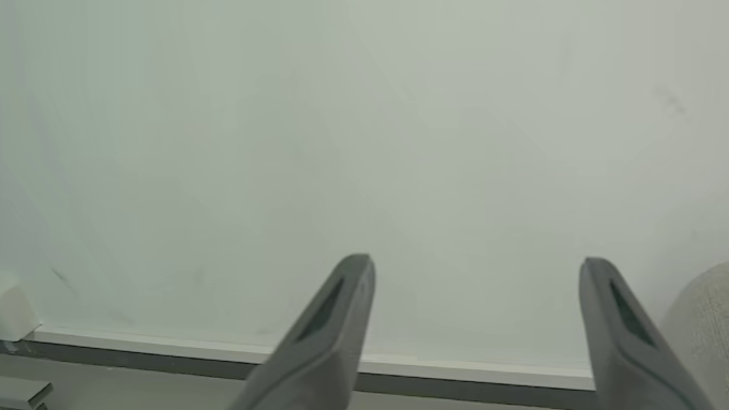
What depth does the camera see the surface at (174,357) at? 35.9 in
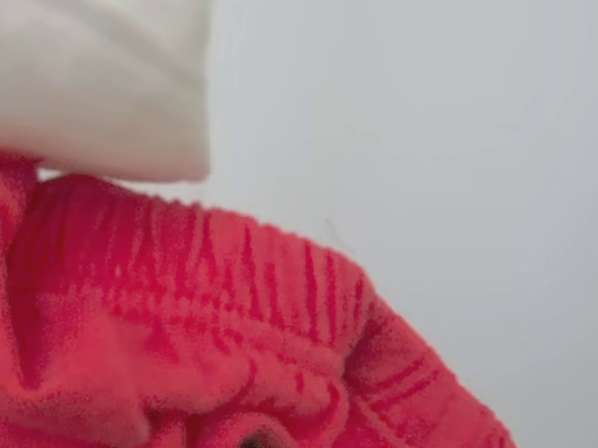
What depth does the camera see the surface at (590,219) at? 20.0 in
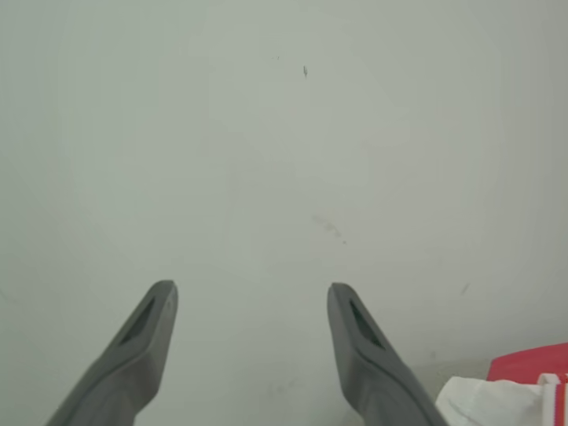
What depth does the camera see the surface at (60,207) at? 17.6 in
